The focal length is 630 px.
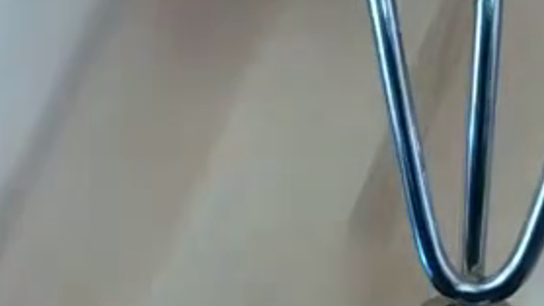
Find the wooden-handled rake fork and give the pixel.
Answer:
[480, 131]

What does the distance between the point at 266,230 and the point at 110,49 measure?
0.07 metres

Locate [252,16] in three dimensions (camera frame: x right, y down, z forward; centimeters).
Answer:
(-0.4, -3.9, 19.4)

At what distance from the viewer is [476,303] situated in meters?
0.09

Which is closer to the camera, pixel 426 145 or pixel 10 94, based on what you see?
pixel 426 145

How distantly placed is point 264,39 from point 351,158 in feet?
0.14

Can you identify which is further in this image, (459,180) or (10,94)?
(10,94)

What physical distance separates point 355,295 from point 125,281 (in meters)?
0.06

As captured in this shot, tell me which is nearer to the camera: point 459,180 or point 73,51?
point 459,180

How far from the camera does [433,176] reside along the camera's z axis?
0.17m

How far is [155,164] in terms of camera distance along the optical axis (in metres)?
0.19

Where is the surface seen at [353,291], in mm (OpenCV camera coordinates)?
(22, 37, 167)

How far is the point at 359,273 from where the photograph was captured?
0.17m

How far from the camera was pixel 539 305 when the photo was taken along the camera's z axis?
0.16 metres

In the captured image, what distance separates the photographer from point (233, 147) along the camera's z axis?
0.605 ft

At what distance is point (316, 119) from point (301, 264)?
41mm

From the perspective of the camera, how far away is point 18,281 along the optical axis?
0.608 ft

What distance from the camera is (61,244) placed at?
0.19 meters
